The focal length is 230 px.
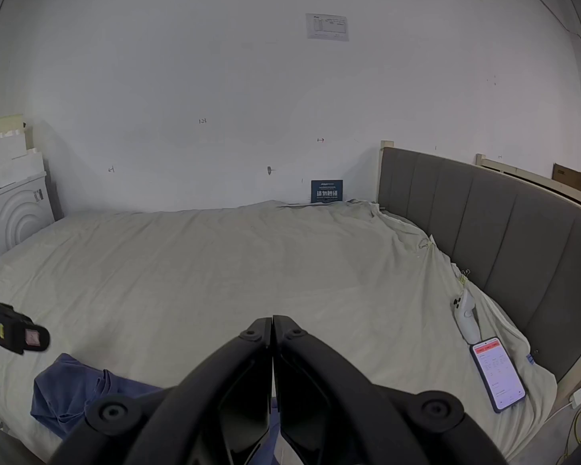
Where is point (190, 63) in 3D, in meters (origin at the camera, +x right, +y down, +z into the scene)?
(-0.506, -0.874, 0.877)

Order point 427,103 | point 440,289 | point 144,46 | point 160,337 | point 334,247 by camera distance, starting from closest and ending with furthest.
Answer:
point 160,337
point 440,289
point 334,247
point 144,46
point 427,103

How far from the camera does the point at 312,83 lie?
984 mm

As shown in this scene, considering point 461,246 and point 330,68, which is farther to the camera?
point 330,68

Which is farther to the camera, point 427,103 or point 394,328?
point 427,103

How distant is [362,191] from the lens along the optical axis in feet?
4.06

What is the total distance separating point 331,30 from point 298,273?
3.943 ft

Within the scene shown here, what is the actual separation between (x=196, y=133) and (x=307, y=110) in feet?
1.92

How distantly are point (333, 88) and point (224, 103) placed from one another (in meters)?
0.57

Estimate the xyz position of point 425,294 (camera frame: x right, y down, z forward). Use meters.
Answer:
(0.328, 0.153, 0.478)

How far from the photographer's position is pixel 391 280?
21.34 inches

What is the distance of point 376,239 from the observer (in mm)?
739

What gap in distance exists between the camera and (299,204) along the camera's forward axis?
1.17m

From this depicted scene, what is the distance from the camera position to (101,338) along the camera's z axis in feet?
1.13

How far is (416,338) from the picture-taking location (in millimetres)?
380

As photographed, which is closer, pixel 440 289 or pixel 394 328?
pixel 394 328

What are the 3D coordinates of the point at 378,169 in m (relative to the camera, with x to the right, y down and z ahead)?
(0.475, -0.330, 1.129)

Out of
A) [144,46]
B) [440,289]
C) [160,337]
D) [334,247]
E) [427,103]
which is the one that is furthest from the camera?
[427,103]

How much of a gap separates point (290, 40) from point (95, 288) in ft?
4.38

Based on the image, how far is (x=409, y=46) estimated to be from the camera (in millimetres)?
891

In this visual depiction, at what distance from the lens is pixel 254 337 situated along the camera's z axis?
0.09 metres

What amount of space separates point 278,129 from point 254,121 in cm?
13.3

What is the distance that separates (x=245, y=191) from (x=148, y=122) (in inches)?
27.00
